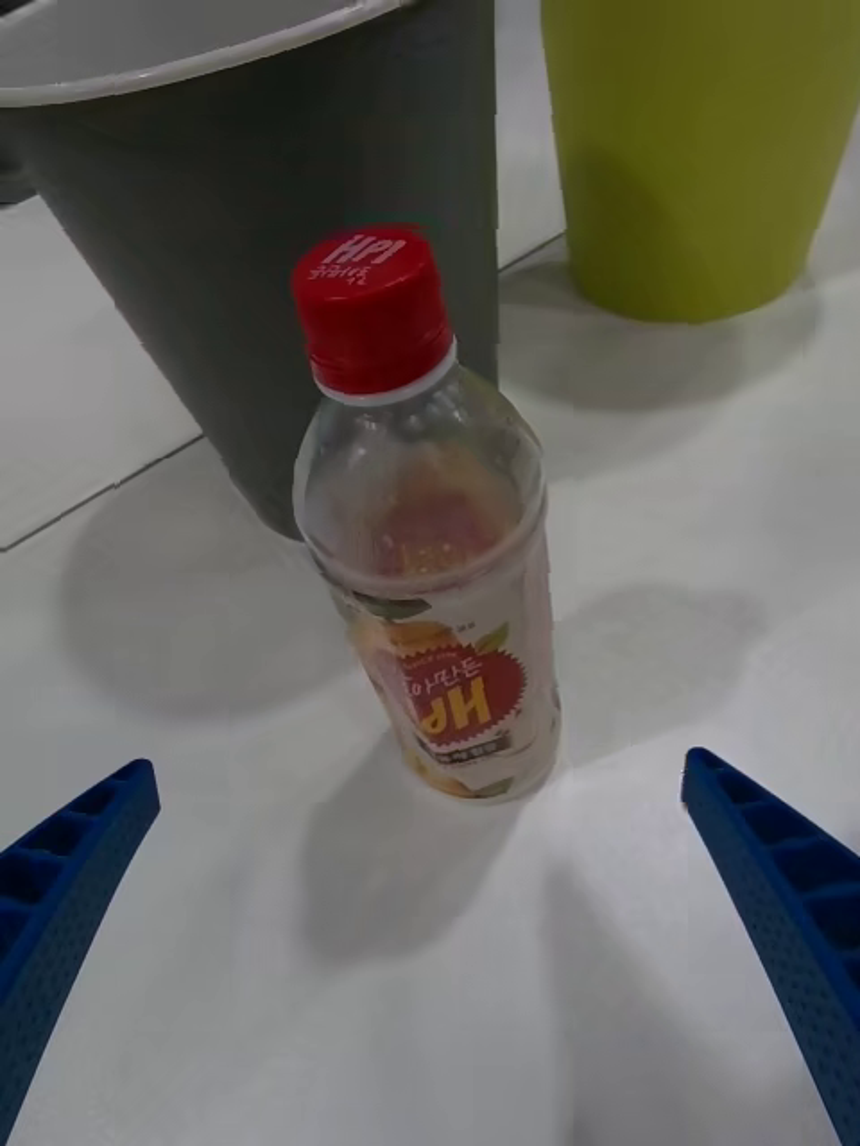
Question: Let's figure out how wide the plastic bottle near (425,511) is. Use cm.
Answer: 6.4

Question: Depth reading at the plastic bottle near (425,511) (cm)?
Answer: 16.4

